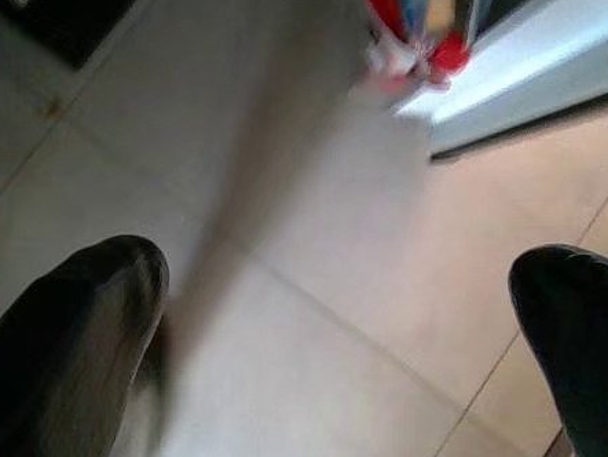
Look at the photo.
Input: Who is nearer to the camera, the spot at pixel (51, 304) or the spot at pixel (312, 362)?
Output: the spot at pixel (51, 304)
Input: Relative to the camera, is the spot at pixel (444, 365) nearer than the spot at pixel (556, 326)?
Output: no
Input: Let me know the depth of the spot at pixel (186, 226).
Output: about 24.5 inches
